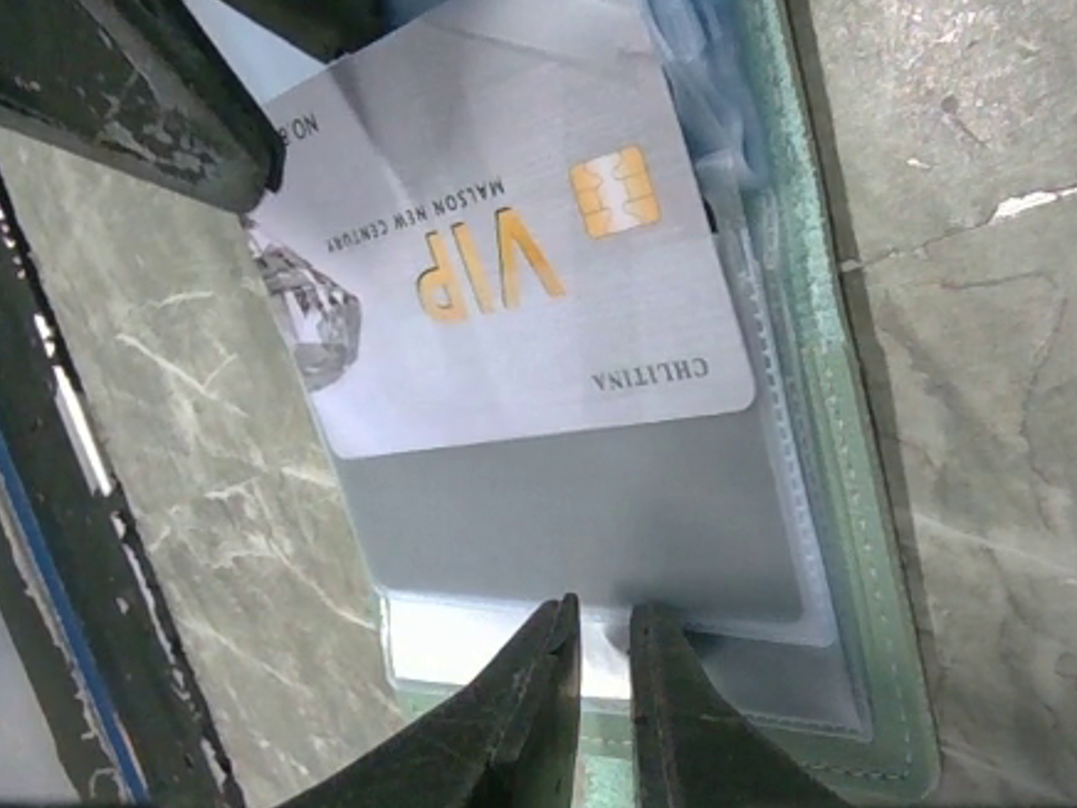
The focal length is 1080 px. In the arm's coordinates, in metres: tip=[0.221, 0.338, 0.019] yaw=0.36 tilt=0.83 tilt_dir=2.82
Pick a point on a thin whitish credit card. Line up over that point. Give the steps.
Thin whitish credit card: pixel (482, 238)
Going straight down, the gripper lands at: (648, 600)
Error right in the picture ≈ -0.020 m
Error up in the picture ≈ 0.051 m
Picture right, in the arm's axes = (cos(yaw), sin(yaw)) = (cos(0.36), sin(0.36)) = (0.936, 0.352)
Picture up, in the arm's axes = (-sin(yaw), cos(yaw)) = (-0.352, 0.936)
Move = error right × picture right + error up × picture up = -0.020 × (0.936, 0.352) + 0.051 × (-0.352, 0.936) = (-0.037, 0.041) m
New position = tip + move = (0.221, 0.338) + (-0.037, 0.041) = (0.184, 0.379) m
Length of the move = √((-0.037)² + 0.041²) = 0.055 m
Lined up before moving (within 0.02 m)? 0.055 ≥ 0.02, so no
